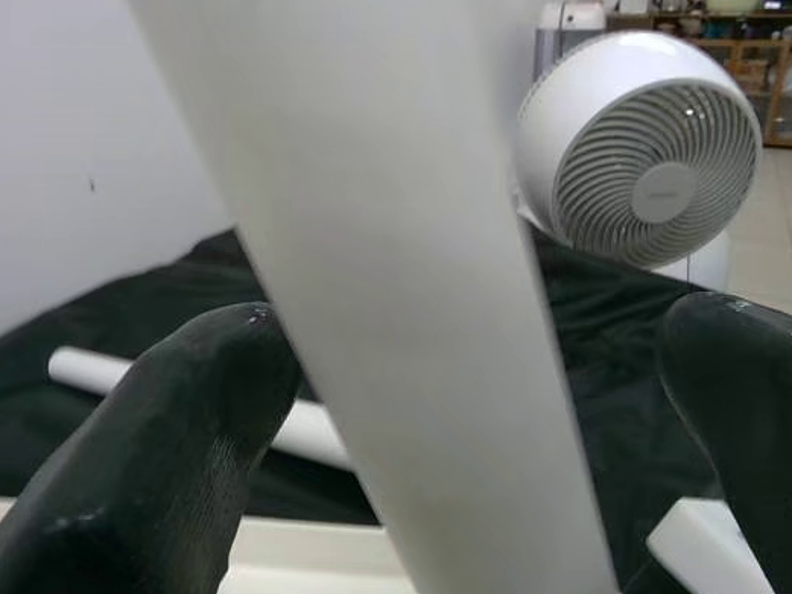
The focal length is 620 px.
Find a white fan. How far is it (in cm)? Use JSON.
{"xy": [640, 157], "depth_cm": 66.3}
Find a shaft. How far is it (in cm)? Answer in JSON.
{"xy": [391, 293], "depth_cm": 7.4}
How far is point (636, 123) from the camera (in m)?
0.650
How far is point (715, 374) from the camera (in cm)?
8.5
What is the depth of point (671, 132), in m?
0.646
